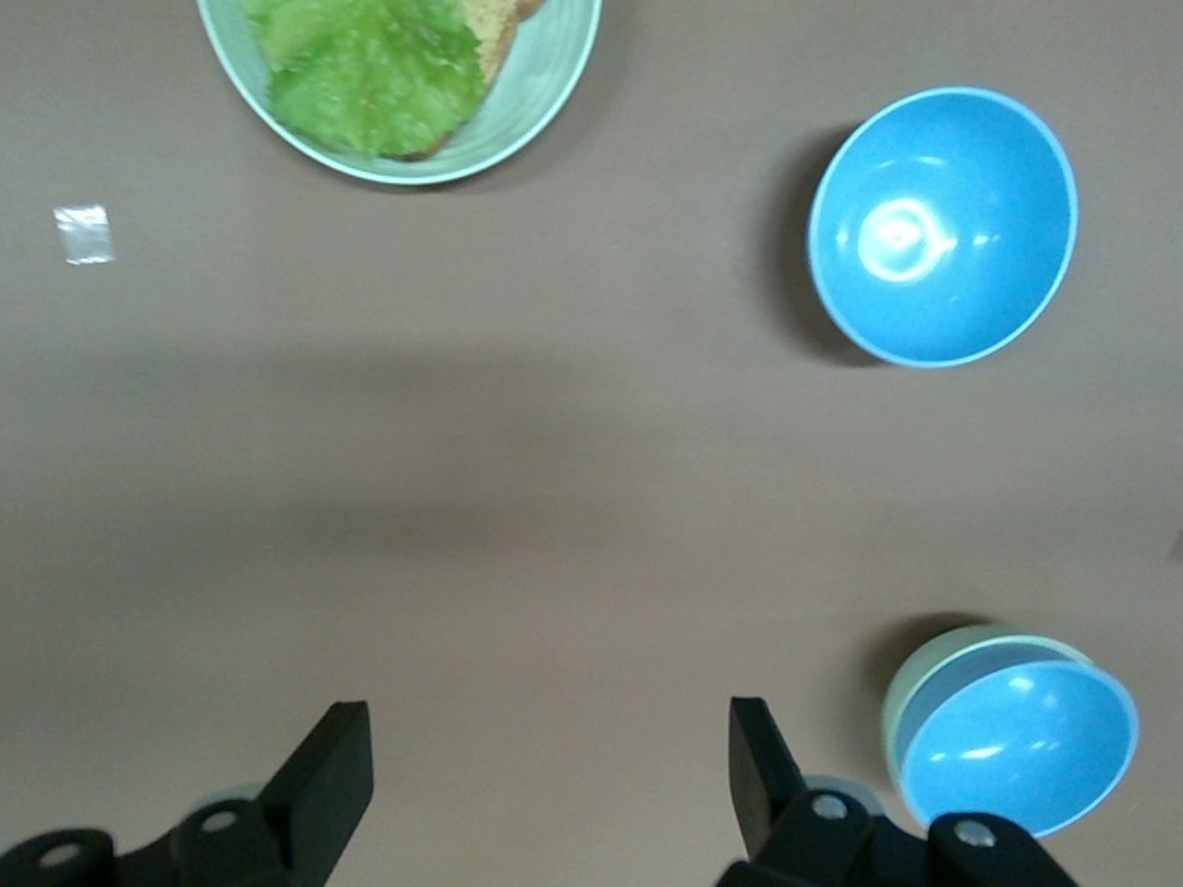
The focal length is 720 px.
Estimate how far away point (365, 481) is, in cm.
43.0
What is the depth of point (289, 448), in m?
0.425
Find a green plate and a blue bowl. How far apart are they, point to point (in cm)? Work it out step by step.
Green plate: at (540, 74), depth ≈ 37.2 cm
Blue bowl: at (943, 222), depth ≈ 39.3 cm
Offset in the image plane ≈ 23.2 cm
Depth offset = 39.3 - 37.2 = 2.1 cm
Total distance = √(offset in the image plane² + depth offset²) = √(23.2² + 2.1²) = 23.3 cm
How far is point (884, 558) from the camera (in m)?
0.449
